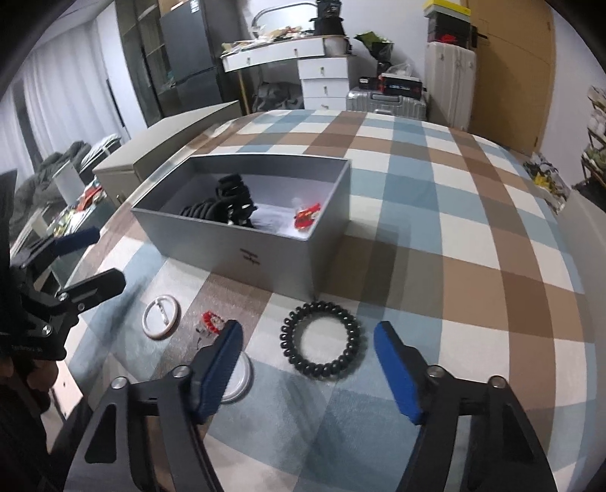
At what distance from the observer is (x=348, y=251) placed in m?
0.20

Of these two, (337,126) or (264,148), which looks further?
(337,126)

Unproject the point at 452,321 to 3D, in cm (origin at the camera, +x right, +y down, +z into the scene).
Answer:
(10.5, 4.3, 14.5)

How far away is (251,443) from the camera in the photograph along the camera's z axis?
0.11 m

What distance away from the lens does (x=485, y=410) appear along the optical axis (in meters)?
0.05

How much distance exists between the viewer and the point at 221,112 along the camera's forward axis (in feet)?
1.61

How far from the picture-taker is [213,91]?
1.44 meters

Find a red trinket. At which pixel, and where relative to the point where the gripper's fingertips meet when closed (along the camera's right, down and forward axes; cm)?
[211, 322], offset (-6.8, 0.4, 1.5)

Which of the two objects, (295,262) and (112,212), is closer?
(295,262)

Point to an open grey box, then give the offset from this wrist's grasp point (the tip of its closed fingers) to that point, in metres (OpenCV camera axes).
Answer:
(242, 246), offset (-0.043, -0.046, 0.013)

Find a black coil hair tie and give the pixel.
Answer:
(320, 338)

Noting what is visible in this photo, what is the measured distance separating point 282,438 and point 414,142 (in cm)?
44.2

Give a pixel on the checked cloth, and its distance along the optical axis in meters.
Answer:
[474, 227], 0.203 meters

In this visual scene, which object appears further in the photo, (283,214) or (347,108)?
(347,108)

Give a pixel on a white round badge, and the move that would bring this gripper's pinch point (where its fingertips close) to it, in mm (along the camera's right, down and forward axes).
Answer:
[161,316], offset (-130, 10, 39)

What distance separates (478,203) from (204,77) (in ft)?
7.02

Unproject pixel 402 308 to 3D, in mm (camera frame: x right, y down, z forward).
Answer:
(67, 34, 158)

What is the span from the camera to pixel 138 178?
36.6 cm

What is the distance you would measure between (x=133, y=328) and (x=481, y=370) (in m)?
0.29

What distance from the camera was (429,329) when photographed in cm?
14.5

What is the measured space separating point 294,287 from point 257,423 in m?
0.10

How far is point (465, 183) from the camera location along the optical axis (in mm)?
255
